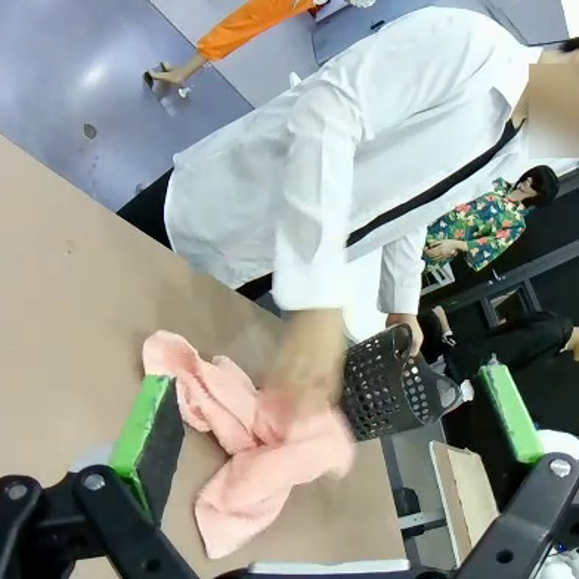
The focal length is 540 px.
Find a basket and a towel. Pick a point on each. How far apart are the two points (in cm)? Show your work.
Basket: at (395, 393), depth ≈ 98.5 cm
Towel: at (279, 449), depth ≈ 71.9 cm
Difference across the image ≈ 19.6 cm
Depth difference = 98.5 - 71.9 = 26.6 cm
Distance = √(difference across the image² + depth difference²) = √(19.6² + 26.6²) = 33.0 cm
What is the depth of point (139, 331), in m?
0.697
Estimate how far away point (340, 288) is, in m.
0.689
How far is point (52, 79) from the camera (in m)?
2.025
